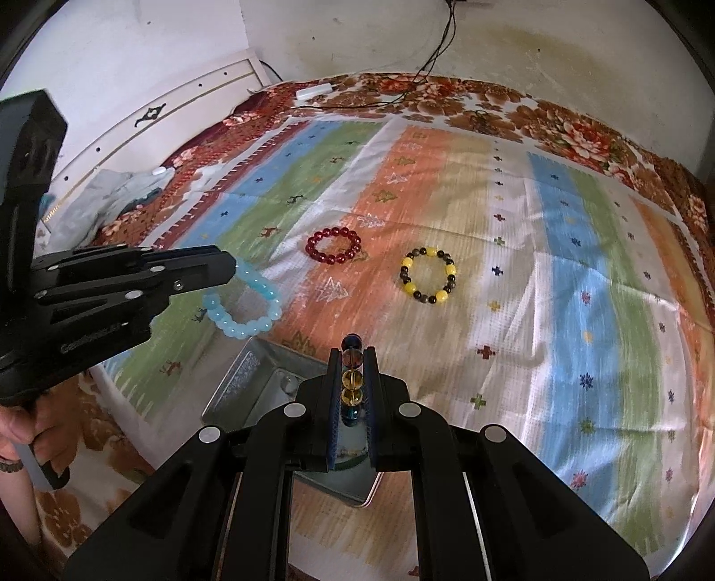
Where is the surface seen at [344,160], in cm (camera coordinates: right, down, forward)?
(-2.5, -27.6, 52.7)

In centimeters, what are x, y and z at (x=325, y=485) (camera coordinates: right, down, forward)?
(-2.7, 16.6, 19.5)

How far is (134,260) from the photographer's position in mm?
111

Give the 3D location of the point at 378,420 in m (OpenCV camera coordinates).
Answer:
(0.006, 0.036, 0.071)

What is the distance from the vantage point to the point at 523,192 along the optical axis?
419 mm

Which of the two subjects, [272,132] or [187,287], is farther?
[272,132]

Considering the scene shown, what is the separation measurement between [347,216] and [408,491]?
0.37m

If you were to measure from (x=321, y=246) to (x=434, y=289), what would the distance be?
0.17m

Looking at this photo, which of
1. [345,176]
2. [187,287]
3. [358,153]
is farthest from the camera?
[358,153]

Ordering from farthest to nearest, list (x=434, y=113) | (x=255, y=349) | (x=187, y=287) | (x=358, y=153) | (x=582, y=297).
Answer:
(x=434, y=113) > (x=358, y=153) > (x=582, y=297) > (x=255, y=349) > (x=187, y=287)

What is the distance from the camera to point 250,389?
0.23m

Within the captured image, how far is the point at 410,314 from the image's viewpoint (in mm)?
301

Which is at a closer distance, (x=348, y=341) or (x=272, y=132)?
(x=348, y=341)

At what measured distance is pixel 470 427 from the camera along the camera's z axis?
21.2 centimetres

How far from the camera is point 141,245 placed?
1.437 feet

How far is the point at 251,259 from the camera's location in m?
0.37

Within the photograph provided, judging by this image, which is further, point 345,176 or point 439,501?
point 345,176

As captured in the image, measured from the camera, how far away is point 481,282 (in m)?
0.31

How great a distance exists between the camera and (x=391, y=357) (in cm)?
27.1

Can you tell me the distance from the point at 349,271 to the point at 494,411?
234mm

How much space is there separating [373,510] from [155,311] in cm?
21.6

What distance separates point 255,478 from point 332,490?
0.19 meters

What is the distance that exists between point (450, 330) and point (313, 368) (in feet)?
0.50
